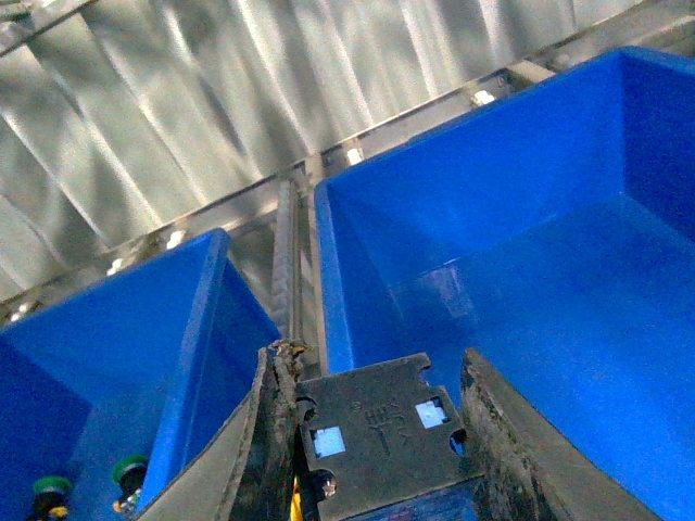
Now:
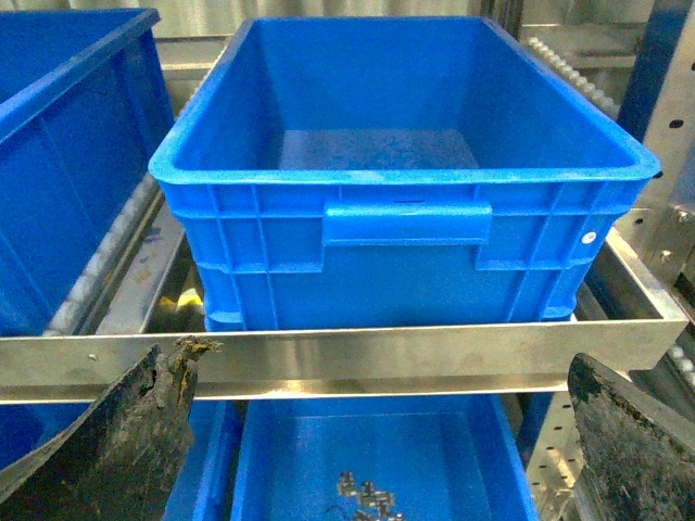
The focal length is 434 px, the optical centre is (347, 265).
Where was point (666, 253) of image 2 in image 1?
out of view
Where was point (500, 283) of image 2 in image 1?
out of view
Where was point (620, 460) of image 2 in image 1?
on the gripper
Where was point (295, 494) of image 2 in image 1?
out of view
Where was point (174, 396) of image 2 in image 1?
on the gripper
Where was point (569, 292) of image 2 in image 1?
out of view
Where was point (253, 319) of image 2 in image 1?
out of view
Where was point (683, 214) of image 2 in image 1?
out of view
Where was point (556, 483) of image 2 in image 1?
out of view
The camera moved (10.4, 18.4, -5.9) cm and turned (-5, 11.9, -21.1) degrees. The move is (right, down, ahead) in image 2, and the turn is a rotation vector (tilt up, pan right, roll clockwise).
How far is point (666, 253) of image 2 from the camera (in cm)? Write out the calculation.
Match in image 1: out of view, so can't triangulate
Depth ~ 48.4 cm
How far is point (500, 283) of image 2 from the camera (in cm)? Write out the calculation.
Match in image 1: out of view, so can't triangulate
Depth ~ 33.7 cm
